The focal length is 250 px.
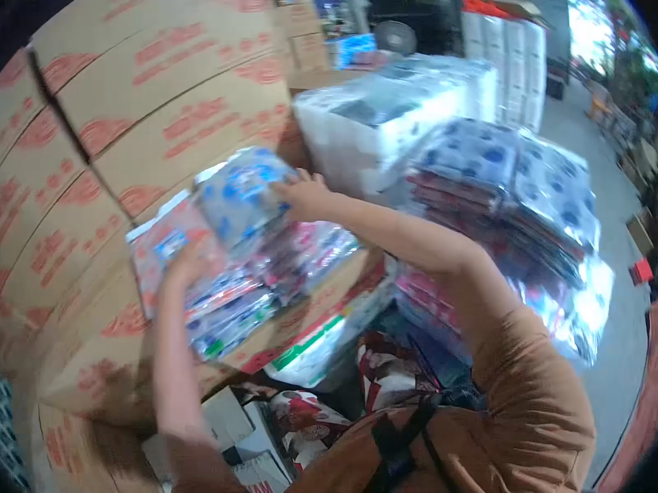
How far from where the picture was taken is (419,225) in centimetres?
30.8

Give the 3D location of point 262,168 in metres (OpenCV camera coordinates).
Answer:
(-0.150, -0.177, 0.541)

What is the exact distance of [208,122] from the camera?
1.845ft

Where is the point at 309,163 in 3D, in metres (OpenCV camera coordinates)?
(-0.066, -0.281, 0.821)

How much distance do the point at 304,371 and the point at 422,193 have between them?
574 mm

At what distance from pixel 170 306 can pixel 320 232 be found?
0.328 metres

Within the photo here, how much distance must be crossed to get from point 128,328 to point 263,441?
439 mm

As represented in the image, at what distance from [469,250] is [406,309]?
453 millimetres

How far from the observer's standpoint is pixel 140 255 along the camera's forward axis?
0.466 meters

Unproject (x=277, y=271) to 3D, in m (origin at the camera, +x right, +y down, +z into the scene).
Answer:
(-0.105, 0.051, 0.504)

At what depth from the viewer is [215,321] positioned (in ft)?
1.475

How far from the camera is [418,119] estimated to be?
20.91 inches

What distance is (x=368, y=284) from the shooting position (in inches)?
26.13

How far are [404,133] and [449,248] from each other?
35.9cm

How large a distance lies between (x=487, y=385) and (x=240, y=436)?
680mm

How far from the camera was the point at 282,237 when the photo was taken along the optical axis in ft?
1.622

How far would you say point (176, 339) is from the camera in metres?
0.284

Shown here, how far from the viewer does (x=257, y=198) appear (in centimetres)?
48.4
